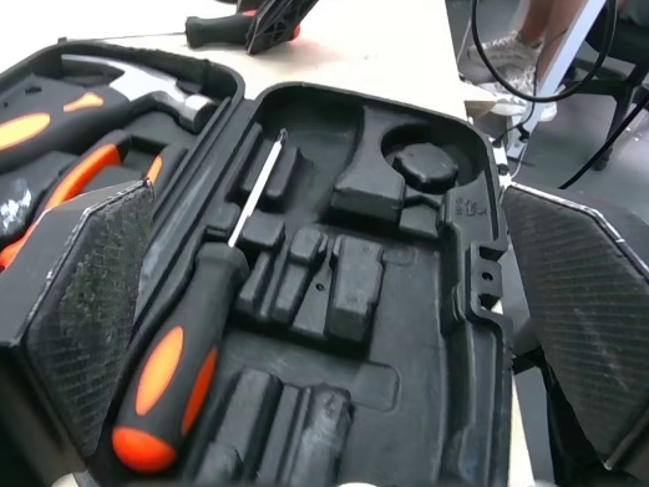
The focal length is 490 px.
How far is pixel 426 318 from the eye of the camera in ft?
0.75

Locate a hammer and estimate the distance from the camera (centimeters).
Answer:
[140,74], 29.3 centimeters

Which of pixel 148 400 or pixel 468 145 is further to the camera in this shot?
pixel 468 145

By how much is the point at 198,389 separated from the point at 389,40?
1.306ft

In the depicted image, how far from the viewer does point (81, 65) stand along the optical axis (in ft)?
0.99

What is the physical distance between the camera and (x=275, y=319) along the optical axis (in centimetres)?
20.7

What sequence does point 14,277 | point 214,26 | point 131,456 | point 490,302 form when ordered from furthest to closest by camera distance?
point 214,26
point 490,302
point 131,456
point 14,277

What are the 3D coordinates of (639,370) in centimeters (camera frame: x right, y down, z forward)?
(4.0, 1.6, 6.4)

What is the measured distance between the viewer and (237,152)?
259 millimetres

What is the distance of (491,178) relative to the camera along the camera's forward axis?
270 mm

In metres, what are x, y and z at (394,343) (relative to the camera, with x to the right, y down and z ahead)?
(0.030, 0.043, 0.216)

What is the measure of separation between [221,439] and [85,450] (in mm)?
114

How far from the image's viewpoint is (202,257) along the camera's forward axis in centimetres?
20.8

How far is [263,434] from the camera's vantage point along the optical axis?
17.8 cm

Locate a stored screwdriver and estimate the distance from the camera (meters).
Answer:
(191, 343), 0.183 meters

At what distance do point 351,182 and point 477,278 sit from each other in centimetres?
8.0

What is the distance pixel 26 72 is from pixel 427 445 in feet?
0.97

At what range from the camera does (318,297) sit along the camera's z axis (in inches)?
8.67

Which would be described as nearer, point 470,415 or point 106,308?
point 106,308
